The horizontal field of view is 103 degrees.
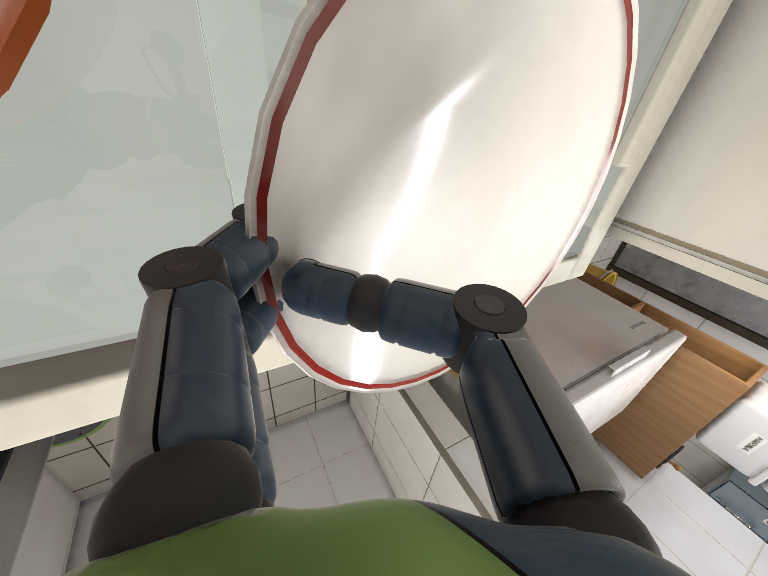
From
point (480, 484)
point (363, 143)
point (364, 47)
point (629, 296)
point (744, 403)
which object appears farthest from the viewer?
point (629, 296)

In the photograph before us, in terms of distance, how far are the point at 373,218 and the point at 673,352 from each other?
172.1 centimetres

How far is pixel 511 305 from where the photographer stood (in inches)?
3.27

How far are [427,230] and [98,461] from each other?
1.73m

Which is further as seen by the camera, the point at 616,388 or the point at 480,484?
the point at 616,388

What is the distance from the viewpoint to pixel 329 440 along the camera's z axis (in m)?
1.59

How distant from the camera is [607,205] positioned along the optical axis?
37.6 cm

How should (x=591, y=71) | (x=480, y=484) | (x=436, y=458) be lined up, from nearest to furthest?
(x=591, y=71), (x=480, y=484), (x=436, y=458)

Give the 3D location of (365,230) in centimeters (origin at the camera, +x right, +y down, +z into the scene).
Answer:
(-0.8, -2.6, 13.9)

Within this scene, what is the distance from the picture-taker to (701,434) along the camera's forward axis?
1.33m

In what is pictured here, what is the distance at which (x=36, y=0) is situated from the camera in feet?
0.29

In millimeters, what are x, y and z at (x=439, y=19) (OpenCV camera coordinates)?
(18, -85, 96)

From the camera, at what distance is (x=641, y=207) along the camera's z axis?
393 mm

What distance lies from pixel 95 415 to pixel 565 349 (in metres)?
1.27

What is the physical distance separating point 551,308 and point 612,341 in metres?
0.25

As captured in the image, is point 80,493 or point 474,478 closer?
point 474,478

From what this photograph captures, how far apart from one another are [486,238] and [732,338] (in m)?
3.00

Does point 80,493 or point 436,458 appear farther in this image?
point 80,493

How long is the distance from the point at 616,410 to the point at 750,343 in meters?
1.47

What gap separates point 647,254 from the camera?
93.47 inches

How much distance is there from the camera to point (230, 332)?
60 mm

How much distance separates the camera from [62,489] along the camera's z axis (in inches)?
46.21

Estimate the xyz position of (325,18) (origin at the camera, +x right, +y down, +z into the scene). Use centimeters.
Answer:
(-1.4, -6.2, 7.0)
